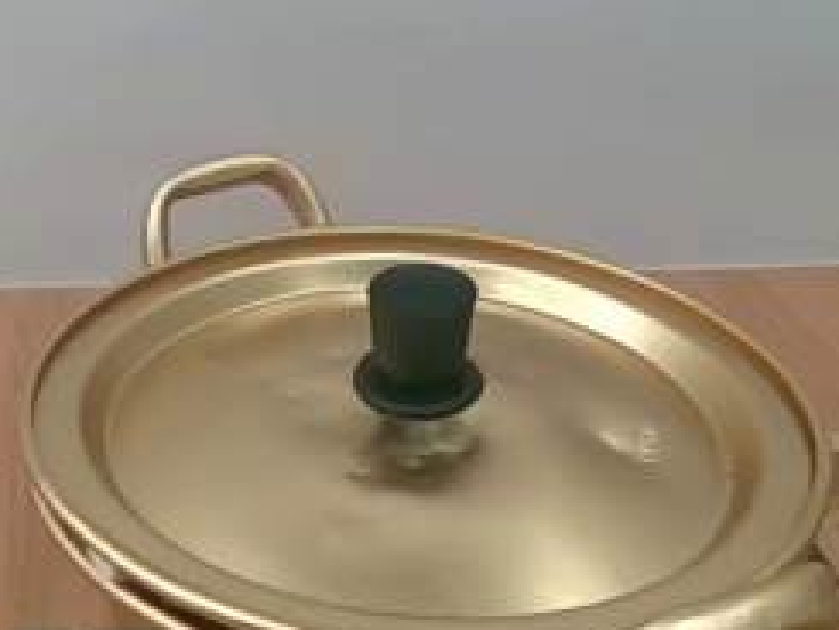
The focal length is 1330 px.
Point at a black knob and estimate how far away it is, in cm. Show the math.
Position in the image: (412, 333)
Endpoints: (416, 265), (416, 416)
Apparent span = 416 - 265 = 151 px
Physical span: about 3.2 cm
Depth = focal length * physical span / apparent span = 1330 * 3.2 / 151 = 28.2 cm
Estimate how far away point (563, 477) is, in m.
0.265
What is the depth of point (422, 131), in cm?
47.3
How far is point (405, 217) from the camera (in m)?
0.490
